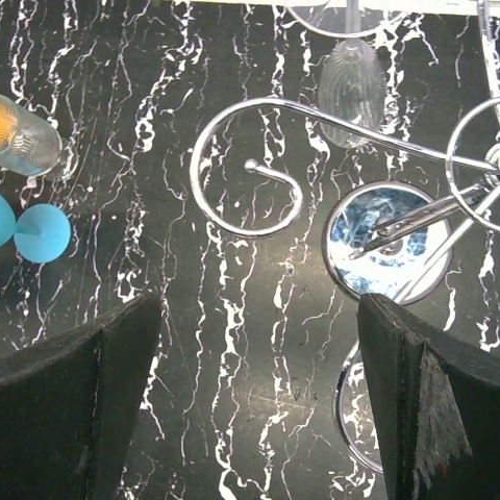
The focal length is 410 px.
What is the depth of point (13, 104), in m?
0.406
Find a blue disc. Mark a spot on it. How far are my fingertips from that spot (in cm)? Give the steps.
Where the fingertips would meet: pixel (258, 300), depth: about 14.9 cm
Blue disc: pixel (43, 234), depth: about 51.1 cm
Ahead = object depth - fingertip depth = 51.1 - 14.9 = 36.2 cm
Right of the fingertips: about -29.1 cm
Down from the fingertips: about -4.1 cm
Straight-line distance = sqrt(ahead^2 + right^2 + down^2) = sqrt(36.2^2 + (-29.1)^2 + (-4.1)^2) = 46.6 cm
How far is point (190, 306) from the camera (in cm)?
49.1
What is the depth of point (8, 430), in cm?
6.2
